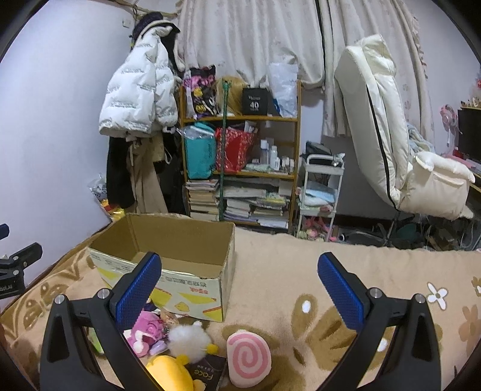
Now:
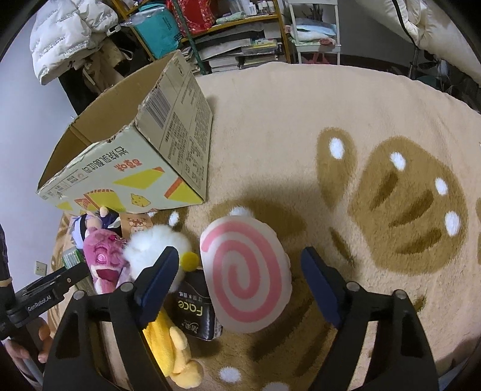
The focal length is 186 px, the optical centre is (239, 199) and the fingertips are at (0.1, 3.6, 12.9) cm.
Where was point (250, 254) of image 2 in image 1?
[254, 349]
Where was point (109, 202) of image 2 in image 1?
[157, 297]
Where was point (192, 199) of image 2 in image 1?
[217, 318]
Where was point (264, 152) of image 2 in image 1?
[263, 302]
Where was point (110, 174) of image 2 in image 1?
[182, 288]
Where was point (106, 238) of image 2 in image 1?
[156, 319]
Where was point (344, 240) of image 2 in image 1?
[300, 354]
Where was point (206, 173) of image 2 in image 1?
[226, 306]
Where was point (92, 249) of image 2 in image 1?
[146, 322]
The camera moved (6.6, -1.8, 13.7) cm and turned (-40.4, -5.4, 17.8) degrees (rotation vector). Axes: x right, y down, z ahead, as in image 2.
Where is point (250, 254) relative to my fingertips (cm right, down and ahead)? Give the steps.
In image 1: (254, 349)
Lens distortion: too large to triangulate
Depth ≈ 10.8 cm
Right of the camera = (x - centre x) * depth / focal length = (250 - 239) * 10.8 / 186 = 0.6 cm
Down from the camera = (y - centre y) * depth / focal length = (254 - 199) * 10.8 / 186 = 3.2 cm
From the fingertips = (right, down, depth) - fingertips = (0.6, 3.2, 10.8) - (0.1, 3.6, 12.9) = (0.5, -0.4, -2.1) cm
If I closed now, would that point be between the fingertips? yes
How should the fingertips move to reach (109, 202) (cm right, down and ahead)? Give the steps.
In image 1: (157, 297)
Lens distortion: too large to triangulate
Depth ≈ 17.2 cm
Right of the camera ≈ -14.7 cm
Down from the camera ≈ 0.3 cm
From the fingertips = (right, down, depth) - fingertips = (-14.7, 0.3, 17.2) - (0.1, 3.6, 12.9) = (-14.8, -3.3, 4.3) cm
If I closed now, would that point be between the fingertips? no
